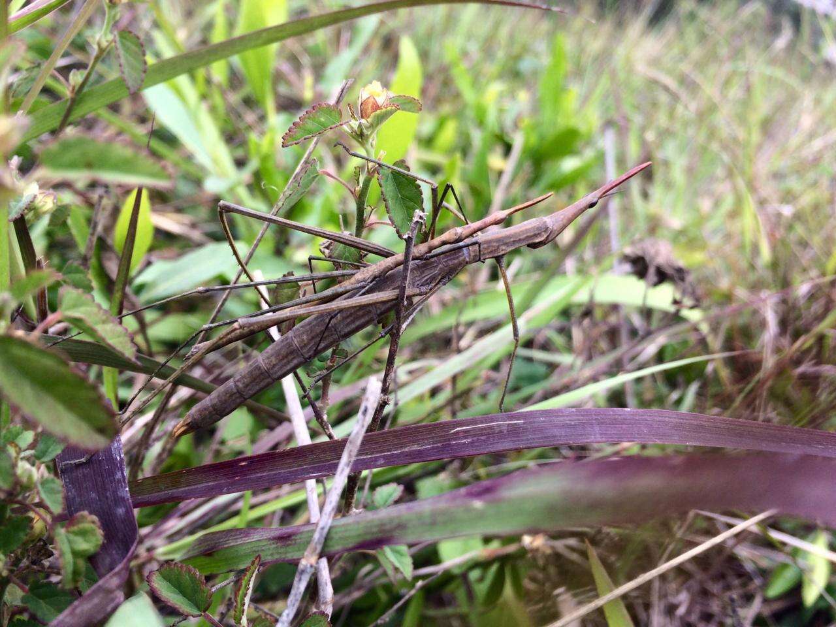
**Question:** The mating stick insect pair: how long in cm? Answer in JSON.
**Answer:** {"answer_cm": 10.2}

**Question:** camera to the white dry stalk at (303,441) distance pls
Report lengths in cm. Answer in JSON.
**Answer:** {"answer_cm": 12.8}

